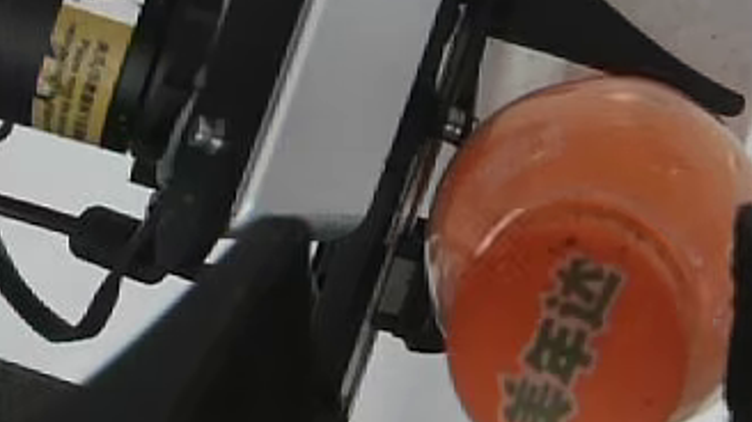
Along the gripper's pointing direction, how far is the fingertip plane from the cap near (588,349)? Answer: That'd be 0.025 meters.
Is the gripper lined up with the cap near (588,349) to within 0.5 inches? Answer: No
